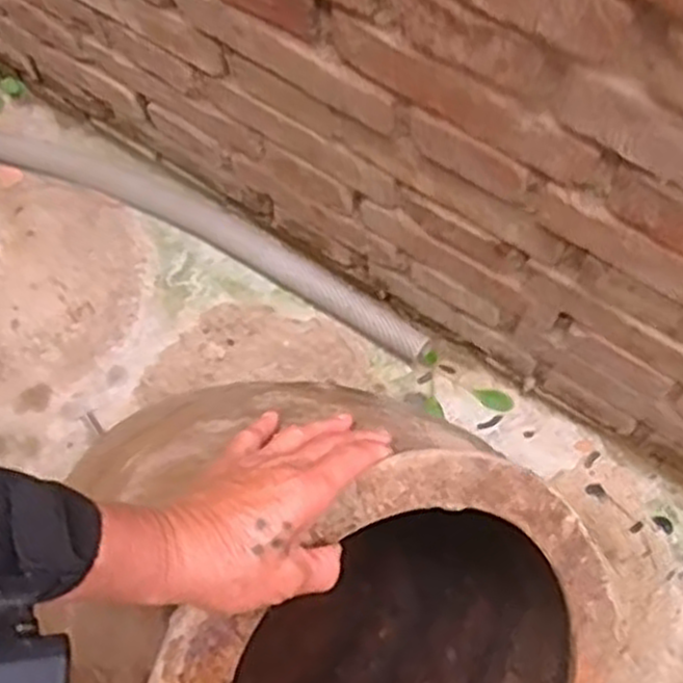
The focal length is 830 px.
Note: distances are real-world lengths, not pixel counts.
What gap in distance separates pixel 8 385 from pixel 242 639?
2.473 feet

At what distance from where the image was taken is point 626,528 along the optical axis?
90.0 cm

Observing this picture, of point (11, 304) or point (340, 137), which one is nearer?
point (340, 137)

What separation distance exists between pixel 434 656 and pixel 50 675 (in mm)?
460

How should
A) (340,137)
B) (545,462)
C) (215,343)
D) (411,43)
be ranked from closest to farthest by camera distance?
(411,43)
(340,137)
(545,462)
(215,343)

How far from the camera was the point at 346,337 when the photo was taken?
1028mm

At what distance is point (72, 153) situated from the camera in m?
1.141

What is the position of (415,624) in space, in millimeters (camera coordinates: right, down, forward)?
(67, 258, 749)

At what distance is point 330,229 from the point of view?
94.8 centimetres

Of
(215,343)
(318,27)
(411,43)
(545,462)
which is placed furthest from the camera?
(215,343)

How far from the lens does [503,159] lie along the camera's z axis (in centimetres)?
64.2

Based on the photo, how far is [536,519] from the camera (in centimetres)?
48.4

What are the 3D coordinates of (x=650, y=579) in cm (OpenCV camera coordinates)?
(33.7, 26.0, 87.9)

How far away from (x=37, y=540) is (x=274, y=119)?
59.6 centimetres

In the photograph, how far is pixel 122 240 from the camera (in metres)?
1.117

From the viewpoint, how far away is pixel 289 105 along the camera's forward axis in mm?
788

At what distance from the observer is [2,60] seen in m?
1.163

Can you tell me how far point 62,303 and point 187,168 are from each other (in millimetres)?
239

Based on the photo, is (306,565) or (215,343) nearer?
(306,565)

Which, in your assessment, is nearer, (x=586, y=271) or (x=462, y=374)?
(x=586, y=271)

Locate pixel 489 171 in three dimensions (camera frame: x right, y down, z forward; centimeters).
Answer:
(11.9, -13.7, 66.5)

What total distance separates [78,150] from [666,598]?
92.2 cm

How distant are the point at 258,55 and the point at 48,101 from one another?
55.9 cm
